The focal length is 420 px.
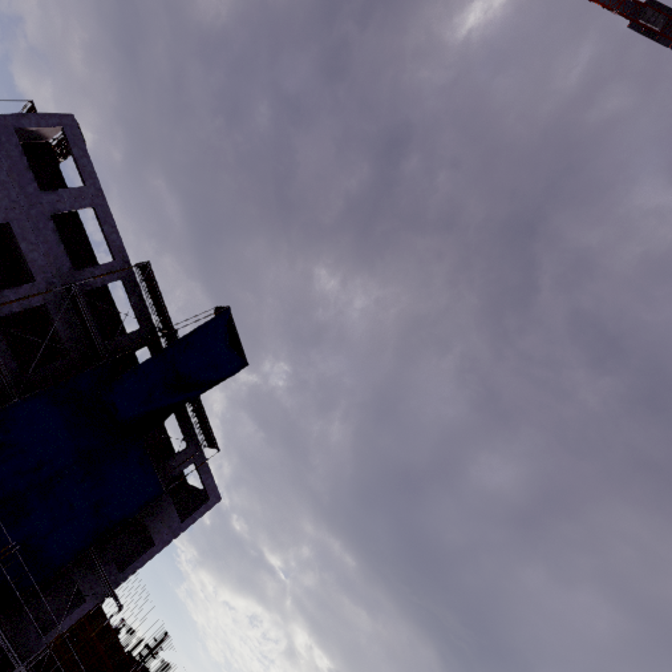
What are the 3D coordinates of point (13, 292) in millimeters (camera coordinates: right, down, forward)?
(-15007, -2011, 19310)

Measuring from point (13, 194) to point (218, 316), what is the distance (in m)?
11.5

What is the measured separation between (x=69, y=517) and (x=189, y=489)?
1085cm

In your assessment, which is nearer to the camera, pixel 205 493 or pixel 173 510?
pixel 173 510

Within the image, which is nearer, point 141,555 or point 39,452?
point 39,452

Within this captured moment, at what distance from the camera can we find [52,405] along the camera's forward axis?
19.0 m

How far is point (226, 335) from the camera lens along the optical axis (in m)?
26.2

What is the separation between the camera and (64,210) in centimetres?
2088

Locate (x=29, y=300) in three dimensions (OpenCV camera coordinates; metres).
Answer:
(-14.60, -1.68, 19.80)

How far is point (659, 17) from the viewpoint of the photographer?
51792 mm

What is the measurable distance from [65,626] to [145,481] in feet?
25.2

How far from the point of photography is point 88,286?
21.8 metres

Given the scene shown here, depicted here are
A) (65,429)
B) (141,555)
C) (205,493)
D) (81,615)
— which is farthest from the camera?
(205,493)

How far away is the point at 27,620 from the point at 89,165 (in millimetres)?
22513

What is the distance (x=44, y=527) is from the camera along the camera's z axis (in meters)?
18.9

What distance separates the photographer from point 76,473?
65.2ft

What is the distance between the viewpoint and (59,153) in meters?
32.2

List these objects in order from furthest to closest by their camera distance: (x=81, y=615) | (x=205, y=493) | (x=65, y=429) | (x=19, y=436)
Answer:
1. (x=205, y=493)
2. (x=81, y=615)
3. (x=65, y=429)
4. (x=19, y=436)

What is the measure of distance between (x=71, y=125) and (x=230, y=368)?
15.5 meters

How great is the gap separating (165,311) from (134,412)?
5.63 m

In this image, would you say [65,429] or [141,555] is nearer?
[65,429]

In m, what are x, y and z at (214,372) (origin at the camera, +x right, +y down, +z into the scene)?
(-7.32, 2.18, 25.35)

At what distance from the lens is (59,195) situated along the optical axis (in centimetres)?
2069
